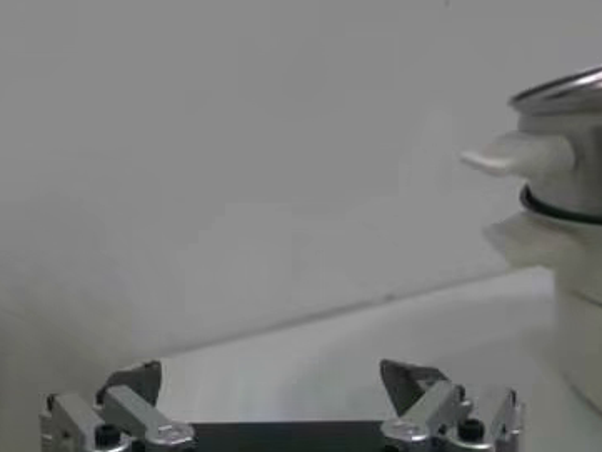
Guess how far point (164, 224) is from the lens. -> approximately 671 mm
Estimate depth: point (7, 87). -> approximately 634 mm
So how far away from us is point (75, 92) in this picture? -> approximately 637 mm
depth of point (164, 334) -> approximately 700 mm
